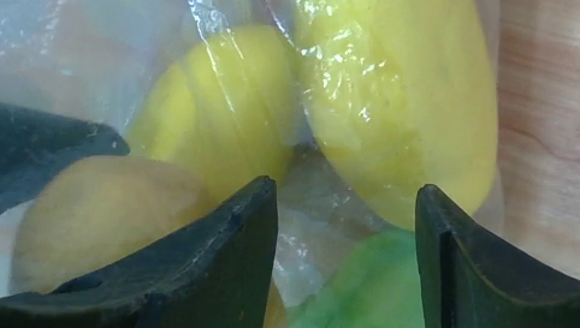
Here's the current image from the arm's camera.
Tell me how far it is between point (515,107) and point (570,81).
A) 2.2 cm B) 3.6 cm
A) 2.2 cm

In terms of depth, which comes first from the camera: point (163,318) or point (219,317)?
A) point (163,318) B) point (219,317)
A) point (163,318)

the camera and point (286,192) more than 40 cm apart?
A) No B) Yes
A) No

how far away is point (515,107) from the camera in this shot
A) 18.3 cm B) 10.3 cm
A) 18.3 cm

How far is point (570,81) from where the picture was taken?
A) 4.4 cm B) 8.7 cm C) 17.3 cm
C) 17.3 cm

